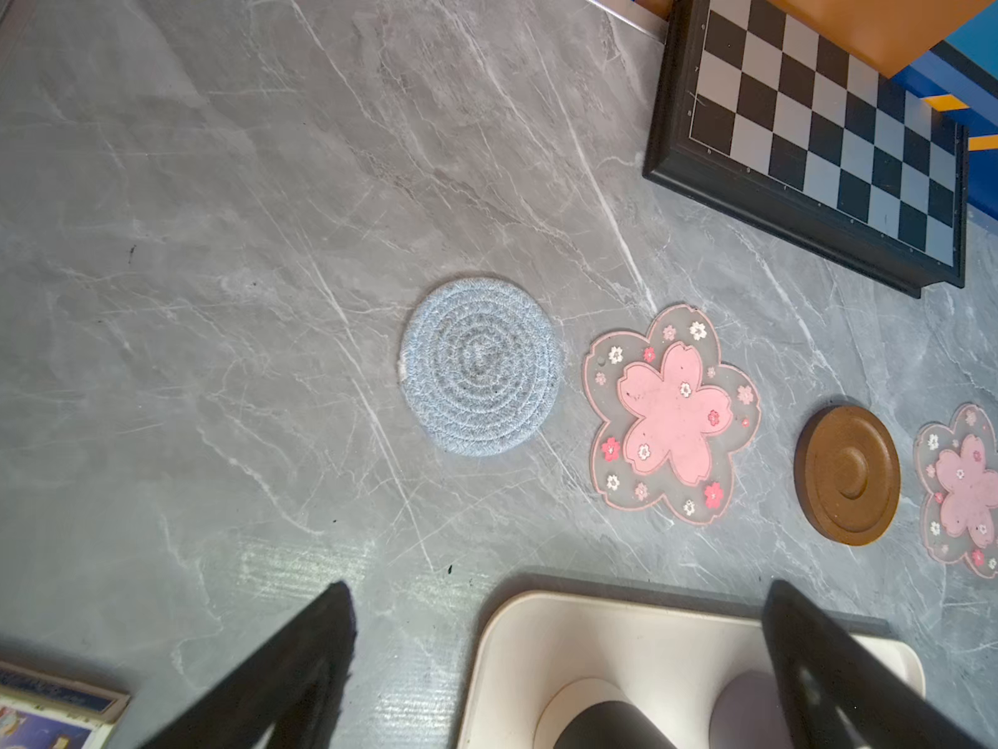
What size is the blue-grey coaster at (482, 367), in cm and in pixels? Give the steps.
Physical size ~ 10.5 cm
Opposite edges: (406, 401), (553, 328)
Apparent size = sqrt((553 - 406)**2 + (401 - 328)**2) = 164 px
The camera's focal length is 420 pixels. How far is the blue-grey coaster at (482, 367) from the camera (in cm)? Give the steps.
Distance = focal length * physical size / apparent size = 420 * 10.5 / 164 = 26.9 cm
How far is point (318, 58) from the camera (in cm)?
26.6
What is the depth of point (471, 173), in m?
0.289
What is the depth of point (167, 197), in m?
0.233
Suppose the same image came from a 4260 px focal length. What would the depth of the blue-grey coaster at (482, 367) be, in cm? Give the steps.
Distance = focal length * physical size / apparent size = 4260 * 10.5 / 164 = 272.7 cm
